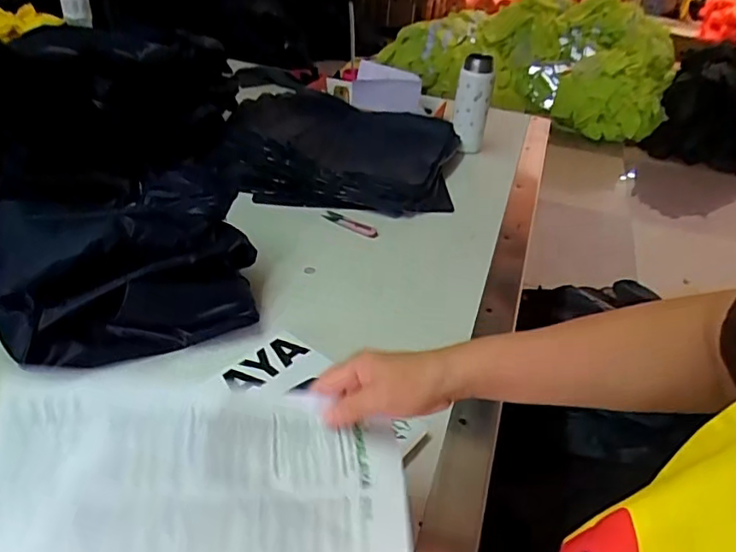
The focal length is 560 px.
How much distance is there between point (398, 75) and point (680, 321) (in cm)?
88.9

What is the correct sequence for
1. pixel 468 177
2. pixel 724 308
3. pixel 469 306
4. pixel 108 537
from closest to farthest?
pixel 108 537 < pixel 724 308 < pixel 469 306 < pixel 468 177

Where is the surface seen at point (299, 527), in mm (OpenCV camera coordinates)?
(-47, 172, 381)

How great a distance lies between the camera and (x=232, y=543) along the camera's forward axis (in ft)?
1.184

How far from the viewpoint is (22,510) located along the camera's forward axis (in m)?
0.336

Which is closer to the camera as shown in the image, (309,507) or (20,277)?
(309,507)

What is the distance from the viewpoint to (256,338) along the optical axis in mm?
644

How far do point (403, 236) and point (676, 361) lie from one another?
541mm

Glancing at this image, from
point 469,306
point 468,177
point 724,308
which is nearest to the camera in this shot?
point 724,308

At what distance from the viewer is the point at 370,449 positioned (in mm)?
437

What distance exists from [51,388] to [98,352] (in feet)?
0.755

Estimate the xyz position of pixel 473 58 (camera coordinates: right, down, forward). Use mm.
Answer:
(205, -421, 1081)

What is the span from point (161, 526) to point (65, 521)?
5.7 cm

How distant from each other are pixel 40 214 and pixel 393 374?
1.607ft

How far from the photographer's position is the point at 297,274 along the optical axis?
2.452ft

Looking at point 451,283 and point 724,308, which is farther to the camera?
point 451,283

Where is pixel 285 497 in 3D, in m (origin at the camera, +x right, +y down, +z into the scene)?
(-0.058, 0.154, 0.386)

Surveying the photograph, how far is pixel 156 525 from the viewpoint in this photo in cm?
35.0

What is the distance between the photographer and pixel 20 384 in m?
0.378

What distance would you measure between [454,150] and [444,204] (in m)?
0.228

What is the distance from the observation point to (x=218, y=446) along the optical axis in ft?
1.266

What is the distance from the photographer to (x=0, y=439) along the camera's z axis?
355 mm
